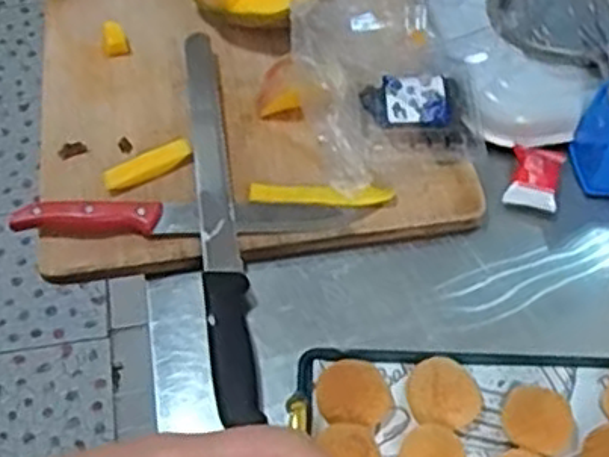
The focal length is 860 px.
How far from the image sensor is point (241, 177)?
700 millimetres

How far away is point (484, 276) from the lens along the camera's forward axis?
0.704 meters

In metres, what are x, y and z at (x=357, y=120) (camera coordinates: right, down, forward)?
(0.043, -0.088, 0.697)

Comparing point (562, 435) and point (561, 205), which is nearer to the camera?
point (562, 435)

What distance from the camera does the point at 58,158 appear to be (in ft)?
2.320

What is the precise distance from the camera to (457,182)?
2.296 ft

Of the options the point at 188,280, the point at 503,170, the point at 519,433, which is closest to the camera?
the point at 519,433

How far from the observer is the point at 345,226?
677mm

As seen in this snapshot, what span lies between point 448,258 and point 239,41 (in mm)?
282

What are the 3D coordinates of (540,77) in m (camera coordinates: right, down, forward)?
(0.198, -0.127, 0.727)

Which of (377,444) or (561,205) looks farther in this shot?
(561,205)

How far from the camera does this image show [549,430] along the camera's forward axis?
0.570 meters

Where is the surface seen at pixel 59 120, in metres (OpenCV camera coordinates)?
(-0.209, -0.092, 0.726)

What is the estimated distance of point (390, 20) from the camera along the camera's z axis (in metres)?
0.791

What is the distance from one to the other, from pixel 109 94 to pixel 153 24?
99mm

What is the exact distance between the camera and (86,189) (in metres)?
0.697

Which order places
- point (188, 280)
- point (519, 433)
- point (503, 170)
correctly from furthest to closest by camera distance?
point (503, 170), point (188, 280), point (519, 433)

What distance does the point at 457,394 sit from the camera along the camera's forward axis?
585 mm

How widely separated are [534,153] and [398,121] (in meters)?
0.121

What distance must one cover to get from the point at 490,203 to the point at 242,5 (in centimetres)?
27.4

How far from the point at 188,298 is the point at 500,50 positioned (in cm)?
33.2

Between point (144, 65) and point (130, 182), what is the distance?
0.466 ft

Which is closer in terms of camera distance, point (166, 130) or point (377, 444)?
point (377, 444)
